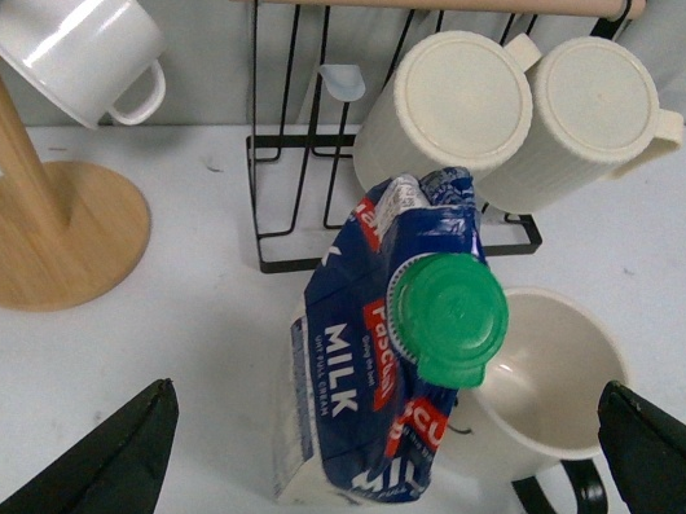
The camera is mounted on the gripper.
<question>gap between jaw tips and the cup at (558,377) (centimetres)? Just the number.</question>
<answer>25.9</answer>
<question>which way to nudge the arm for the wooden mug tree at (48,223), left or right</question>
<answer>left</answer>
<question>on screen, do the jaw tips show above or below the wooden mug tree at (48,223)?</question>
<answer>below</answer>
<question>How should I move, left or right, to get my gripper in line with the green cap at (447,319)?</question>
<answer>right</answer>
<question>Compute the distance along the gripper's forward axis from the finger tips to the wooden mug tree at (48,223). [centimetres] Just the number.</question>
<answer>23.0</answer>
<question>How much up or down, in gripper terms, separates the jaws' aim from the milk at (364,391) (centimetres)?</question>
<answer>6.3 down</answer>
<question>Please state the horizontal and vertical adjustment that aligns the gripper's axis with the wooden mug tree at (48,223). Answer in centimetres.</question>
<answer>19.3 left and 6.8 down</answer>
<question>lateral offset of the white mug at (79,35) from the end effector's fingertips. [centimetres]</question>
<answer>13.1 left</answer>
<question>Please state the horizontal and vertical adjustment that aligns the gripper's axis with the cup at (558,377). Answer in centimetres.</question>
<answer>13.3 right and 14.6 down</answer>
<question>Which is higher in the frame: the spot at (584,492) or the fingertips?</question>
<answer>the fingertips</answer>
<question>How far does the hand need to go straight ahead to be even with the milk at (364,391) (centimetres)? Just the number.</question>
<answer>6.6</answer>
